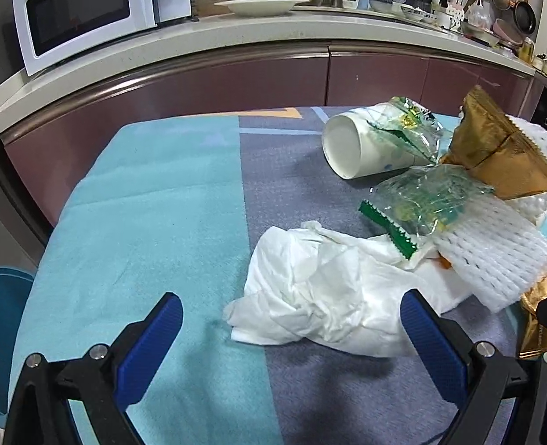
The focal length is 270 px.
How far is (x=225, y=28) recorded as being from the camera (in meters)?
0.378

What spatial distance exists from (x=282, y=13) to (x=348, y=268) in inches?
24.37

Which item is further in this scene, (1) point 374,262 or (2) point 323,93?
(2) point 323,93

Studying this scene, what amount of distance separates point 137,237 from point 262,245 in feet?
0.331

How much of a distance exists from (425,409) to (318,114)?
29.5 centimetres

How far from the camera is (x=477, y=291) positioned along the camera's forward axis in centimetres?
11.1

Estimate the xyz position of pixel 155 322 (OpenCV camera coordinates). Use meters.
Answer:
(-0.044, 0.037, 0.088)

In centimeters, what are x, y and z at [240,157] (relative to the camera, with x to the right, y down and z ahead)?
(-3.1, -5.9, 24.3)

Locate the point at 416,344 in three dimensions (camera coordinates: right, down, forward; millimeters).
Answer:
(56, 49, 89)

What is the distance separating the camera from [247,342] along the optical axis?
0.448 feet

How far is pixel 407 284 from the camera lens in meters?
0.126

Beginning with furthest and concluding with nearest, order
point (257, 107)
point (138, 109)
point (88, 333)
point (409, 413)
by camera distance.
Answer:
point (257, 107)
point (138, 109)
point (88, 333)
point (409, 413)

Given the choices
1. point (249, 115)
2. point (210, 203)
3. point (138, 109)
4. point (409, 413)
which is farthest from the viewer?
point (138, 109)

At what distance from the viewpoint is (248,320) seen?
131 mm

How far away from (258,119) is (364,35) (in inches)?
15.78

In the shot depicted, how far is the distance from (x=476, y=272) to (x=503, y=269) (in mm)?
19

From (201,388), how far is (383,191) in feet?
0.530

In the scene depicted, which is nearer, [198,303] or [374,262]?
[374,262]

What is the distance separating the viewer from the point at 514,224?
0.123m

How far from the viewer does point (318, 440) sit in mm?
100

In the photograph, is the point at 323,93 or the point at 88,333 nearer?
the point at 88,333

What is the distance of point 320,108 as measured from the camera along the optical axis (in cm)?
29.8

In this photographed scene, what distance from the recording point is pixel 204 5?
561 mm
